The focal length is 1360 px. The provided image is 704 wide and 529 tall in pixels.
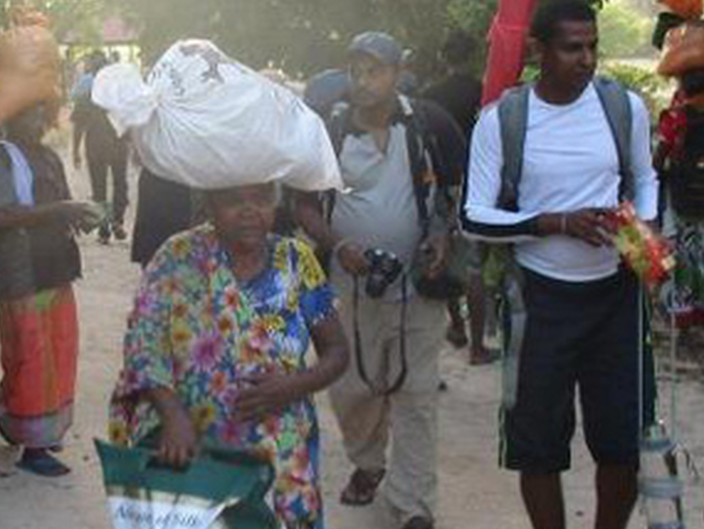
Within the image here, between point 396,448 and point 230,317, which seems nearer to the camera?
point 230,317

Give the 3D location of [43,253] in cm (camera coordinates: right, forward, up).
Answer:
(-144, 630, 5)

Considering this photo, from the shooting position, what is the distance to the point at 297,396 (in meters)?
3.47

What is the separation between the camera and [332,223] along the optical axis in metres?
5.53

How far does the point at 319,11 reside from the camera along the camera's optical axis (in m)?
23.8

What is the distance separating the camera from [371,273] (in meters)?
5.29

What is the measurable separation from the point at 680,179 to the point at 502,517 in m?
2.92

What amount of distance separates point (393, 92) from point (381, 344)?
40.6 inches

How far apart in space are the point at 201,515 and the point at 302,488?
0.38 m

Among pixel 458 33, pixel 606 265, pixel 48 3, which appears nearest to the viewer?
pixel 606 265

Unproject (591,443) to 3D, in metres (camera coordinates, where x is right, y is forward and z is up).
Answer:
(0.82, 4.71, -0.62)

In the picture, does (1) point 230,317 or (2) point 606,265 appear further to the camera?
(2) point 606,265

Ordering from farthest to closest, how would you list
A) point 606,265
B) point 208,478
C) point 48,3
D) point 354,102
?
point 48,3 → point 354,102 → point 606,265 → point 208,478

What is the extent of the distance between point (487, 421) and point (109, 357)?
2.69 metres

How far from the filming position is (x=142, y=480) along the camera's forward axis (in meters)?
3.30

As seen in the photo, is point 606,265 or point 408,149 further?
point 408,149

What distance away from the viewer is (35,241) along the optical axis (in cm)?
628

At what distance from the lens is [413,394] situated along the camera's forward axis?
5534 millimetres

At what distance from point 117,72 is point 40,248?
2.77 m

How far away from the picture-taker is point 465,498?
243 inches

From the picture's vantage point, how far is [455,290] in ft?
18.1

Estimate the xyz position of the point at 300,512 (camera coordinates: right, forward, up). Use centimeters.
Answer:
(-13, 352, -64)

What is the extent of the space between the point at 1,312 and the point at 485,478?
2.41 m
